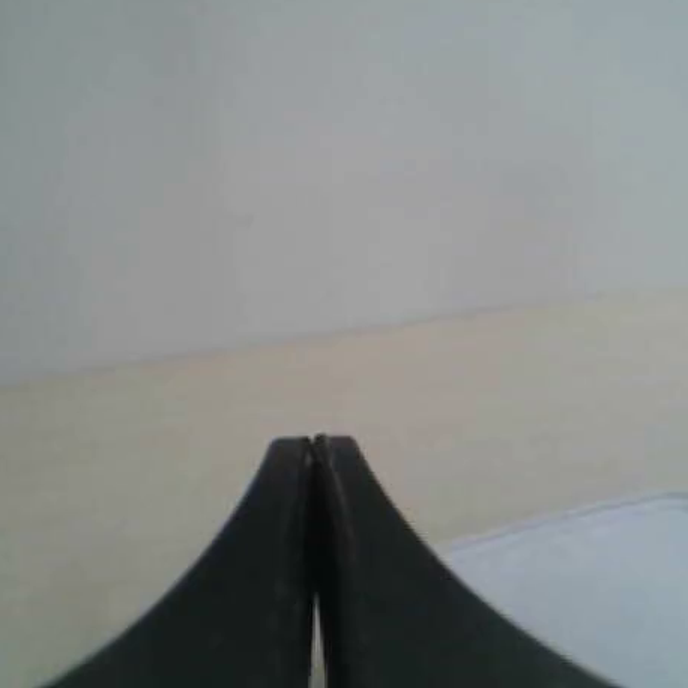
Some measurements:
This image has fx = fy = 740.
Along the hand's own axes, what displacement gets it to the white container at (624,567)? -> right by 17.8 centimeters, then down by 22.0 centimeters, then forward by 24.0 centimeters
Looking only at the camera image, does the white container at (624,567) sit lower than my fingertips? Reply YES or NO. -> YES
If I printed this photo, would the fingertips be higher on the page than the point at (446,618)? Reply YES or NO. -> YES
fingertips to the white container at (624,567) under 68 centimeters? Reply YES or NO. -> YES
